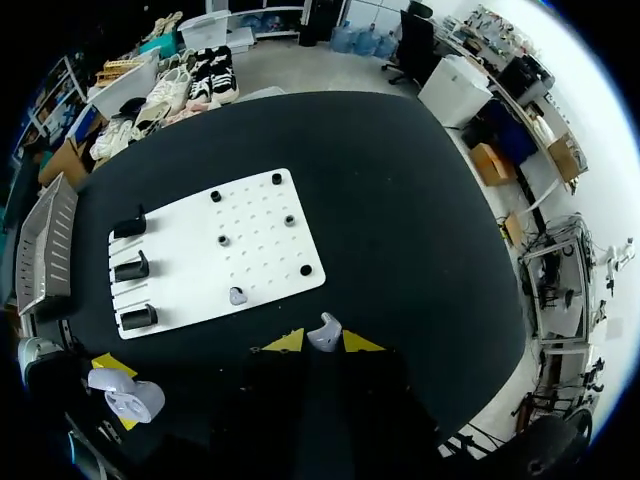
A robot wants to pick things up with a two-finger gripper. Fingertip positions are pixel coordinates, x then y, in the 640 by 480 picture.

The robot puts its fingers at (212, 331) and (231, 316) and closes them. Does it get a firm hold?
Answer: No

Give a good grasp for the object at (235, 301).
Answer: [[231, 311], [250, 285]]

